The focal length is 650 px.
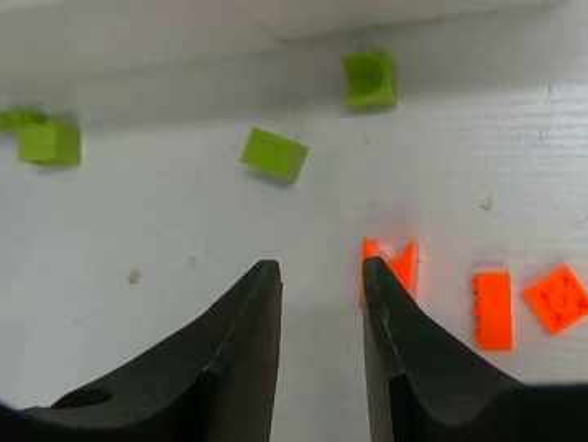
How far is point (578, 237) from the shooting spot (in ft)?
0.638

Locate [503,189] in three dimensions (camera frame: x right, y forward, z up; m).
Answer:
(0.067, 0.203, 0.010)

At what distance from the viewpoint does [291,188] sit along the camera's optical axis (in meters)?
0.226

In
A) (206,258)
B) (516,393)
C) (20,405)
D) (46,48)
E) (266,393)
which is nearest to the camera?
(516,393)

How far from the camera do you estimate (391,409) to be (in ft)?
0.248

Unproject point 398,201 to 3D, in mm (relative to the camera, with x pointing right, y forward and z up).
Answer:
(35, 214, 7)

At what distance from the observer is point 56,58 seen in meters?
0.224

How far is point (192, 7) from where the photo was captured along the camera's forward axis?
17.9 centimetres

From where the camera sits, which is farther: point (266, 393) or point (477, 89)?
point (477, 89)

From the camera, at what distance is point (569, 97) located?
19.7 cm

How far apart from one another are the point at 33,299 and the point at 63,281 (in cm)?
1.5

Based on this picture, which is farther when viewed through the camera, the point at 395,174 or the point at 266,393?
the point at 395,174

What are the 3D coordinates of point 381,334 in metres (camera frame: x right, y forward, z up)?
(0.013, 0.098, -0.017)

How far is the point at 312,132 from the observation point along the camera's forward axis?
8.83 inches

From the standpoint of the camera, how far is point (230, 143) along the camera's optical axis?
235 millimetres

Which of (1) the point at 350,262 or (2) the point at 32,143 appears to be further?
(2) the point at 32,143

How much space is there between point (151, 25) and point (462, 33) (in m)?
0.099

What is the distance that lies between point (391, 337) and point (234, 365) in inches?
0.91

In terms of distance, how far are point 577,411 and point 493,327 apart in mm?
173

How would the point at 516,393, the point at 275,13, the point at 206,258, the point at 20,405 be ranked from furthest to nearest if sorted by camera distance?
the point at 20,405, the point at 206,258, the point at 275,13, the point at 516,393

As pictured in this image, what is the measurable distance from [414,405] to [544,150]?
15.3cm

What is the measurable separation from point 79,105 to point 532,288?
0.180 m

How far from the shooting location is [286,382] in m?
0.224
